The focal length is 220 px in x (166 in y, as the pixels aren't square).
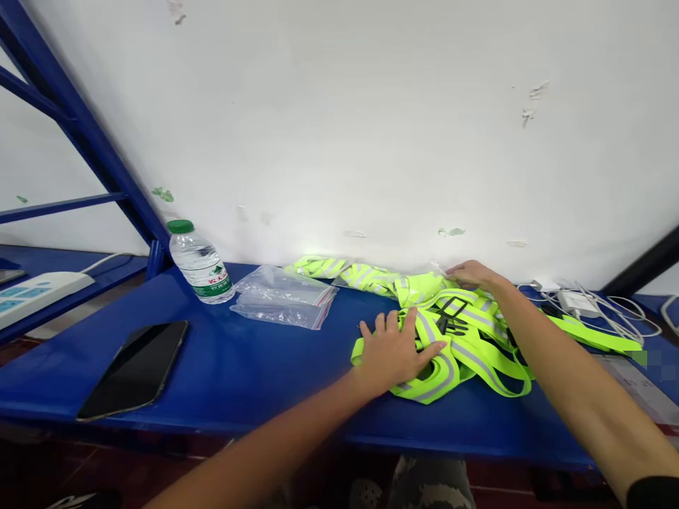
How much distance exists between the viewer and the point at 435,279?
1.503 feet

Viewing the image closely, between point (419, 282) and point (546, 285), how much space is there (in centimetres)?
35.0

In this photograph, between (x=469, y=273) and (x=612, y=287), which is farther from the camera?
(x=612, y=287)

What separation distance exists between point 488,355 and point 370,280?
10.67 inches

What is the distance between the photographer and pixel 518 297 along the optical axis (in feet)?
1.002

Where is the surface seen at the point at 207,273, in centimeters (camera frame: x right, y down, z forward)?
(-23.3, 4.6, 43.0)

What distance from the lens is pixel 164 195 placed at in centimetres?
55.3

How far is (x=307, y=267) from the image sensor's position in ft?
1.702

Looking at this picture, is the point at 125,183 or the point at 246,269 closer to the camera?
the point at 125,183

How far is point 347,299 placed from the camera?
20.44 inches

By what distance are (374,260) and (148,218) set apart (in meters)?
0.533

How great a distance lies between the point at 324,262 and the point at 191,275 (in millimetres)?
239

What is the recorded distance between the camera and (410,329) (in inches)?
13.70

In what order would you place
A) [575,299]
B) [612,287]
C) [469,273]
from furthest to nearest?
[612,287] → [575,299] → [469,273]

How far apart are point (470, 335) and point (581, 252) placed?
488 millimetres

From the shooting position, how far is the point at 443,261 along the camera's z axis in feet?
1.735

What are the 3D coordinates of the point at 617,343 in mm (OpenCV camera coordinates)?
(487, 209, 329)

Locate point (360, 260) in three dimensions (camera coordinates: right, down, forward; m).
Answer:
(0.054, 0.020, 0.561)

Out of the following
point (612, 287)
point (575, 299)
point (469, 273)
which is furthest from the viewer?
point (612, 287)

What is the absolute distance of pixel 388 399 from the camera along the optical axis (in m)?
0.298

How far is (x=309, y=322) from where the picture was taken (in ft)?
1.310

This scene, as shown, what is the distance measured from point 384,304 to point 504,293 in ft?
0.790
